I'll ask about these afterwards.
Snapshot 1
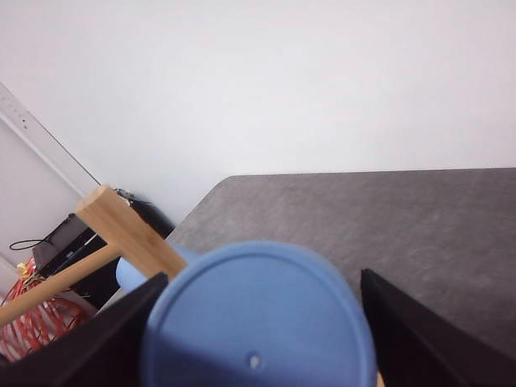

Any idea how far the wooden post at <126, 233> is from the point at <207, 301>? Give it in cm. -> 14.8 centimetres
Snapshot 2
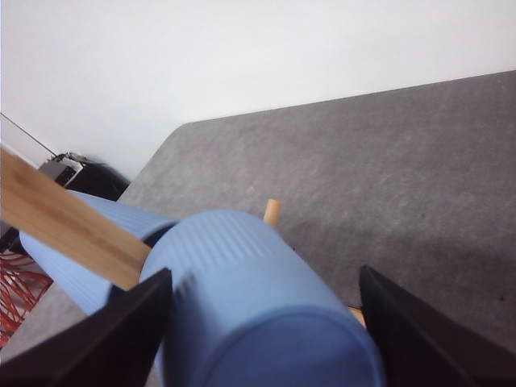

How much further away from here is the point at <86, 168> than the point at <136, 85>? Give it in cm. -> 56.1 centimetres
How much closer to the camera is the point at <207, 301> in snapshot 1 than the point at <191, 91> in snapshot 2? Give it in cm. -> 70.8 centimetres
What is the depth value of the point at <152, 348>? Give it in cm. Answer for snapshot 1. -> 9.0 centimetres
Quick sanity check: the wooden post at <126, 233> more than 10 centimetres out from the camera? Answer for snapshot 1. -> yes
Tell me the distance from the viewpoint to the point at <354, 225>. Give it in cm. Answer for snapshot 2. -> 42.0 centimetres
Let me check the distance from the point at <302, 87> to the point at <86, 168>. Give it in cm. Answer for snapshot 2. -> 113.3 centimetres
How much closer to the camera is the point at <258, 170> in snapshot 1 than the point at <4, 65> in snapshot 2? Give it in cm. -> 28.7 centimetres
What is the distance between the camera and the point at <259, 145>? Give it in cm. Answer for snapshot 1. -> 85.4 centimetres
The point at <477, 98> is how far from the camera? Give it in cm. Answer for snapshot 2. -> 43.3 centimetres
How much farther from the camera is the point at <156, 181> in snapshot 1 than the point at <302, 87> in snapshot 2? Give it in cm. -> 75.6 centimetres
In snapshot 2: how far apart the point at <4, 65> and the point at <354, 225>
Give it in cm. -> 134.3 centimetres
